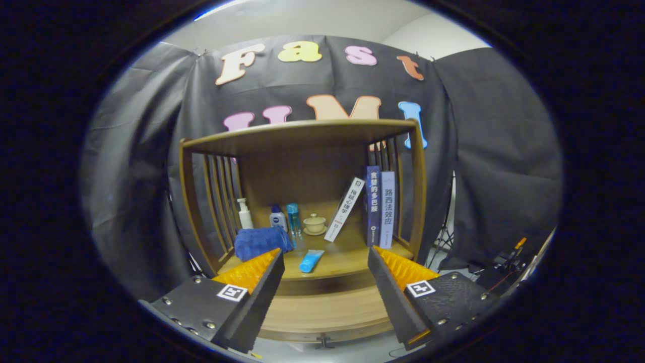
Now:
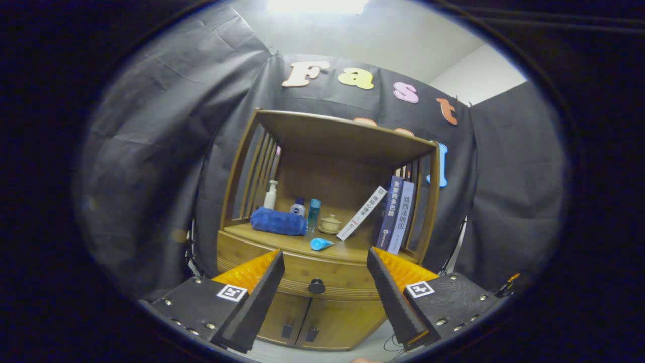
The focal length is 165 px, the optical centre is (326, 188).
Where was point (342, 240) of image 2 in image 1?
[331, 241]
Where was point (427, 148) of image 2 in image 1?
[402, 129]
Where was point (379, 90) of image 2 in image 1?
[329, 59]
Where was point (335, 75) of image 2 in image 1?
[274, 55]
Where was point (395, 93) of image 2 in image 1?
[349, 58]
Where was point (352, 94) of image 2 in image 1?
[299, 70]
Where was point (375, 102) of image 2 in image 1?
[328, 72]
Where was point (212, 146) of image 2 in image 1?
[169, 180]
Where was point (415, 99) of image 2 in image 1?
[373, 60]
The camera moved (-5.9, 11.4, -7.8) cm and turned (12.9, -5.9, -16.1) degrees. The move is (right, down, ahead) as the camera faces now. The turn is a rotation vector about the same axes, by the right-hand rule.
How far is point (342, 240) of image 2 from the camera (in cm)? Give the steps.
In image 1: (331, 241)
Lens distortion: too large to triangulate
Depth by eye ≈ 54.1 cm
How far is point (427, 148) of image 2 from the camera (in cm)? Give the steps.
In image 1: (402, 129)
Lens distortion: too large to triangulate
Depth by eye ≈ 43.4 cm
